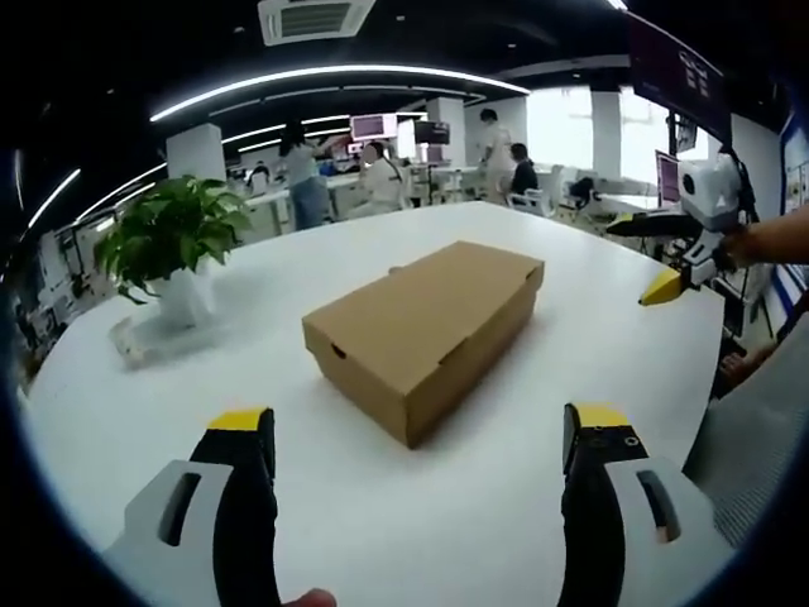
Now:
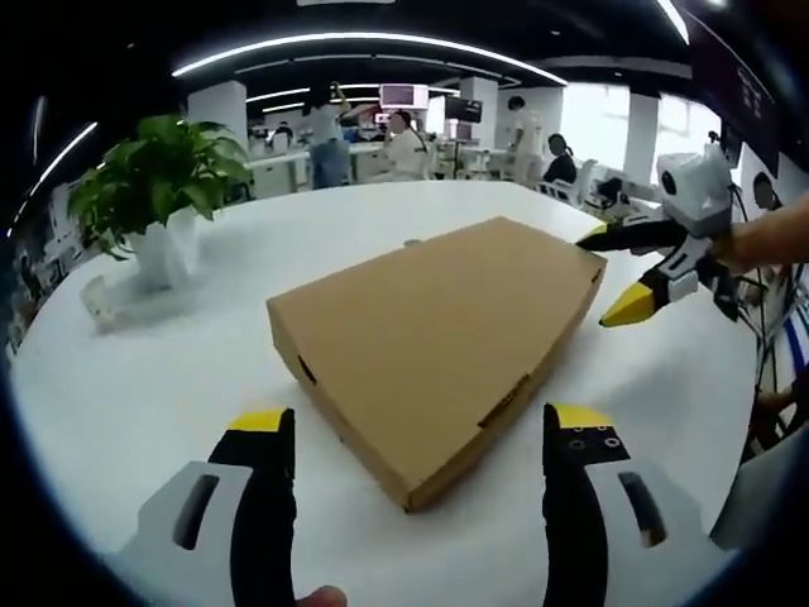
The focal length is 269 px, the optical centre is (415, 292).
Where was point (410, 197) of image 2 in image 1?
[389, 229]
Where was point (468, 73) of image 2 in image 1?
[433, 95]
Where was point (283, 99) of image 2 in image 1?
[257, 138]
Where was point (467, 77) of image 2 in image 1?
[432, 99]
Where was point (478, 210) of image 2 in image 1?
[449, 234]
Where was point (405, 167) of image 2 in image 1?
[382, 196]
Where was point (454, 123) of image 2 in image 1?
[424, 147]
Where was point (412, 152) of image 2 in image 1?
[387, 181]
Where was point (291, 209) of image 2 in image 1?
[285, 250]
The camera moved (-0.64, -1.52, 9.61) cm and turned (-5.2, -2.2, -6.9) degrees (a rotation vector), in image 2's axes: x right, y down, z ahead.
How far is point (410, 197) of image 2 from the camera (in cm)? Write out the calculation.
Same point in image 1: (389, 229)
Lens distortion: small
With the camera's turn undone = (389, 229) rotated by (5.2, 2.2, 6.9) degrees = (408, 201)
Parallax in y = 201 - 197 = 4 px, too small to triangulate
Depth by eye ≈ 73.8 cm
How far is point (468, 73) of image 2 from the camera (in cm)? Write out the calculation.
Same point in image 1: (433, 95)
Lens distortion: too large to triangulate
Depth by eye ≈ 472.8 cm
